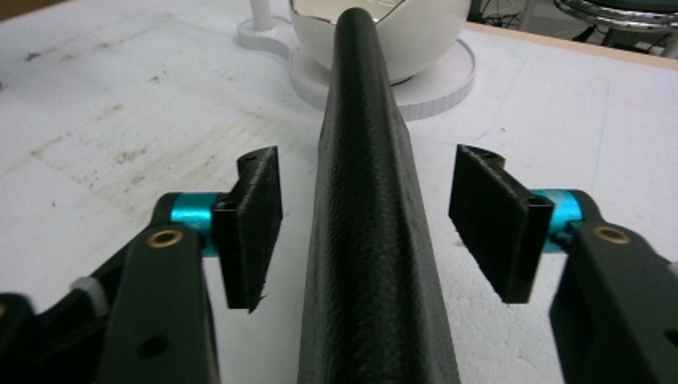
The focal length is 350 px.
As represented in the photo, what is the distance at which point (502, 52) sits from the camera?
34.4 cm

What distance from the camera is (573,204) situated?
0.277 feet

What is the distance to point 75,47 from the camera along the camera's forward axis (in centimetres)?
39.1

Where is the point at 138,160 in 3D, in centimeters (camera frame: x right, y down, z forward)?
(-14.4, -2.3, 24.9)

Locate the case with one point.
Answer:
(371, 199)

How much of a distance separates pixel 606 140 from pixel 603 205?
0.07 m

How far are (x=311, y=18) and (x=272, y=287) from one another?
17.8 centimetres

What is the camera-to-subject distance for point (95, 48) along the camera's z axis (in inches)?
15.21

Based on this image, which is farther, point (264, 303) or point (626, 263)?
point (264, 303)

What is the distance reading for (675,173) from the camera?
0.22 metres

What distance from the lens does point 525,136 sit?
0.824 ft

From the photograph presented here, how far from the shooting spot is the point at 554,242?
84mm

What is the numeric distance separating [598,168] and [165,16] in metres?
0.50

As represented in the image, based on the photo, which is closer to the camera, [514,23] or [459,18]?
[459,18]

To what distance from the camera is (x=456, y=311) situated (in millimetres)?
164

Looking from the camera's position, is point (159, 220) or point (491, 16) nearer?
point (159, 220)

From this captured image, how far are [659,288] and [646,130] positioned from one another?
0.862ft

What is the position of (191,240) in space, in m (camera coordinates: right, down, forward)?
(-0.031, 0.010, 0.073)
